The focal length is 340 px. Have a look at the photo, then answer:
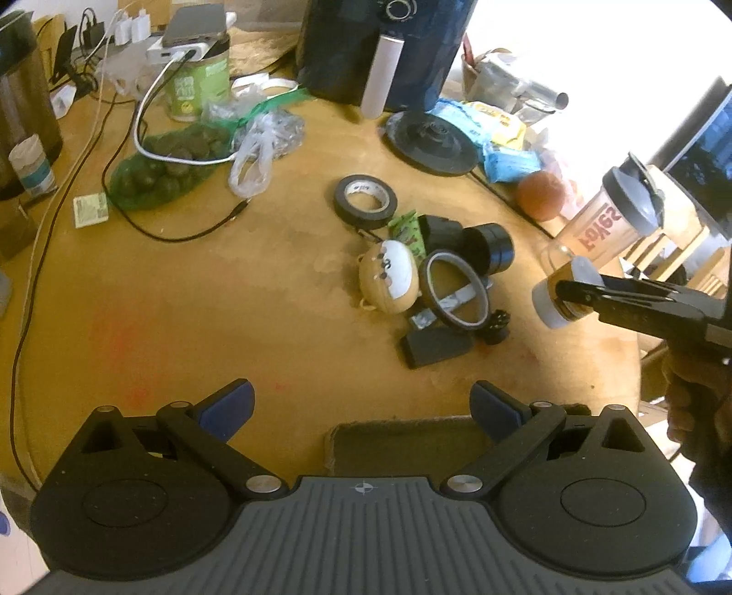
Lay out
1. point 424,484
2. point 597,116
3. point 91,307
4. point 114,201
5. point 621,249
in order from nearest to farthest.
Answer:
point 424,484, point 91,307, point 114,201, point 621,249, point 597,116

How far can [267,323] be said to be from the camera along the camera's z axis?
29.7 cm

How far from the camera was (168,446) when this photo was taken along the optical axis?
0.079m

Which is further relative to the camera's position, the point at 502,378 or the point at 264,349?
the point at 502,378

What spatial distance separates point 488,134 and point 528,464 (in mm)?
572

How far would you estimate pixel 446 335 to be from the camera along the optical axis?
0.318 m

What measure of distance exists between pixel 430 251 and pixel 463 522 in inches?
12.73

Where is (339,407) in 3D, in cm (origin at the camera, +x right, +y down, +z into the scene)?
(-2.0, 8.6, 27.9)

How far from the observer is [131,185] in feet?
0.938

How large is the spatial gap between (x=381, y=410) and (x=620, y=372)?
1.213ft

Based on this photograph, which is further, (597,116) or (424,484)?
(597,116)

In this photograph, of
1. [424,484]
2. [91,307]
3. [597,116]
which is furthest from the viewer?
[597,116]

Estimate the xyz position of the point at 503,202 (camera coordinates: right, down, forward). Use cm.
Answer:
(21.2, -15.6, 46.6)

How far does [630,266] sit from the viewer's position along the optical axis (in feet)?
2.247

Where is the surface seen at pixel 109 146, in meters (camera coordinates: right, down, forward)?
(-0.360, -0.226, 0.342)

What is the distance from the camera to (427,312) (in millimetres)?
330

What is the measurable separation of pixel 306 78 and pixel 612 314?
522mm

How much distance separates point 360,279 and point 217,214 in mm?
172

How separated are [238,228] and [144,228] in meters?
0.108

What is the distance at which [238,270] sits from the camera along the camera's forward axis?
0.312 m

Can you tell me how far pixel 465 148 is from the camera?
474 millimetres

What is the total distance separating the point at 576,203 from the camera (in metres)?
0.474

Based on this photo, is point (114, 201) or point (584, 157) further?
point (584, 157)
